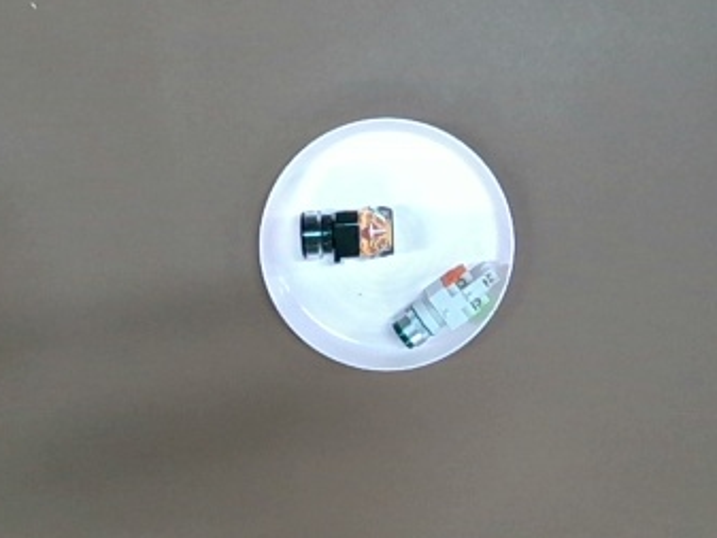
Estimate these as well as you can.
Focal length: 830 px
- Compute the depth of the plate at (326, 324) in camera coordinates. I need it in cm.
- About 62.1 centimetres.
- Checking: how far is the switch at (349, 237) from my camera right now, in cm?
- About 59.9 centimetres.
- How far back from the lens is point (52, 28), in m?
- About 0.602 metres.
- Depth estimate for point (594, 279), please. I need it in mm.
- About 618 millimetres.
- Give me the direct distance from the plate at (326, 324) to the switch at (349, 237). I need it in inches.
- About 2.8 inches.
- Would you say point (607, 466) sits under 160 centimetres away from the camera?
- Yes.
